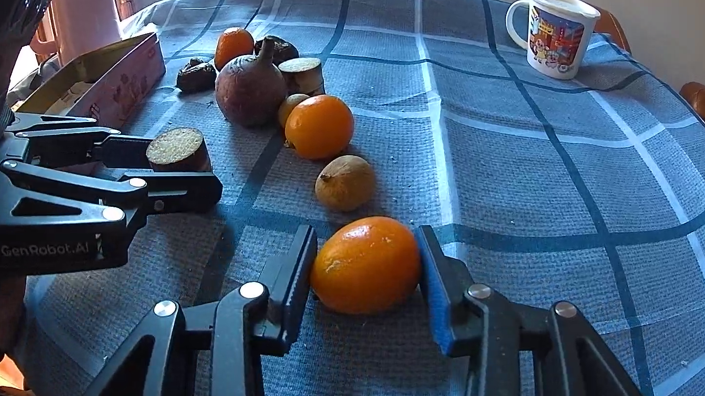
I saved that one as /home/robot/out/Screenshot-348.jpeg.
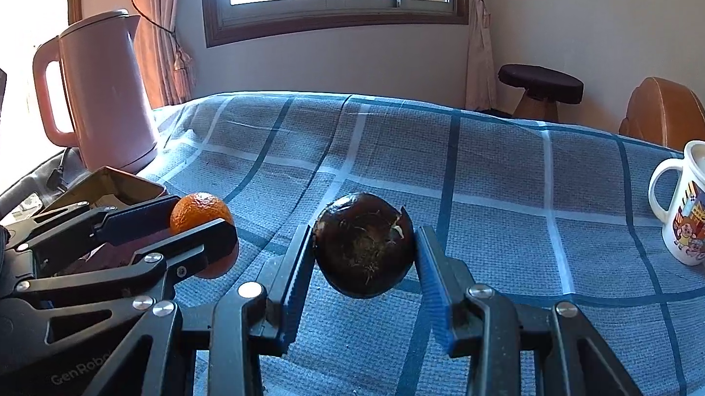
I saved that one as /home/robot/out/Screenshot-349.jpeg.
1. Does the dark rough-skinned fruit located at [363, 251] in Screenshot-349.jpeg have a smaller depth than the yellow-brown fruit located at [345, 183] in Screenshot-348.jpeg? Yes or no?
Yes.
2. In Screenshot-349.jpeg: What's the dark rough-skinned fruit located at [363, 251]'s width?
39 millimetres.
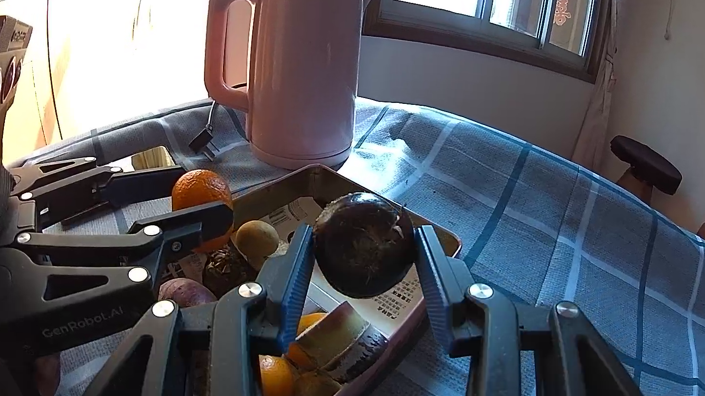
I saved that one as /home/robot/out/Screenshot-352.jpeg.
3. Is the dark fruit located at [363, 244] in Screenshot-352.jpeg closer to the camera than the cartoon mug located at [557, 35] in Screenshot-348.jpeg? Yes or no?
Yes.
